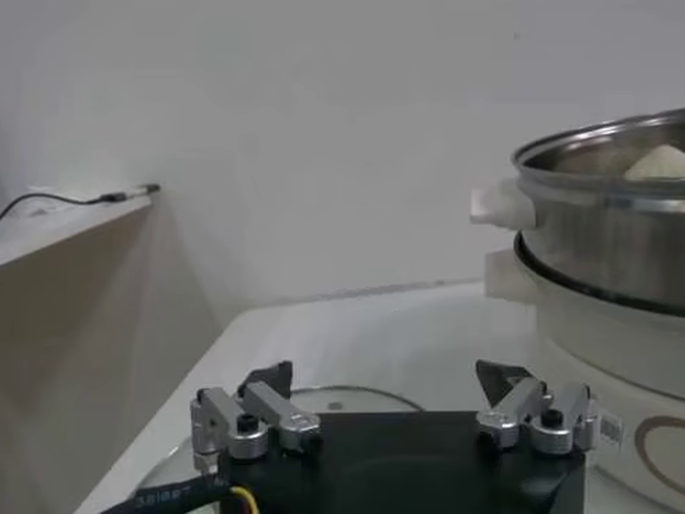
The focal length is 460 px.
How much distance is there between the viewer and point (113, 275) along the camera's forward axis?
77.8 centimetres

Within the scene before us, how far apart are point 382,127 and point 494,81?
0.16 m

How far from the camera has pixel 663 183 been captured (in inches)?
8.49

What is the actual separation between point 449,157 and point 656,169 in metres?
0.30

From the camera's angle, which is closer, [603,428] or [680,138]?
[603,428]

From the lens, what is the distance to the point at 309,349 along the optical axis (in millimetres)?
581

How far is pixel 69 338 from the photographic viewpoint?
0.83 meters

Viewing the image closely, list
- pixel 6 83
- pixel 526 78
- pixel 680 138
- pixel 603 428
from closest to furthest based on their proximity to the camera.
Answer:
pixel 603 428 → pixel 680 138 → pixel 526 78 → pixel 6 83

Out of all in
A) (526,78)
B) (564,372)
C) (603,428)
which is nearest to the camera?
(603,428)

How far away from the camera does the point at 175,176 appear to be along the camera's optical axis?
0.71 metres

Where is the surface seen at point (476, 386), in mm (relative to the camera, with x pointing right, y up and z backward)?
(133, -128, -447)

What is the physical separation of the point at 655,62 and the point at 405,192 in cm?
34.7

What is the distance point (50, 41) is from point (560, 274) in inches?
29.54

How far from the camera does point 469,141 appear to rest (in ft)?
2.03

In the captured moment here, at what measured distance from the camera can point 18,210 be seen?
695 mm

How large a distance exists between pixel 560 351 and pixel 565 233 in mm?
96

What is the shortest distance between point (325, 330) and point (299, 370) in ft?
0.31

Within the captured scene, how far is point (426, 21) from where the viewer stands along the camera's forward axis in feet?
1.90

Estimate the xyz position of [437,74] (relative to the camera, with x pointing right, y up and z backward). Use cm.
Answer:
(12.5, 23.9, -59.8)

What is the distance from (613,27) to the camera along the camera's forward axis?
54.1 centimetres

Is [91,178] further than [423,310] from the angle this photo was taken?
Yes

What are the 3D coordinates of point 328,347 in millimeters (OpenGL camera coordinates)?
(-17, -113, -579)

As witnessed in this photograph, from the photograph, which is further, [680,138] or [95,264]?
[95,264]
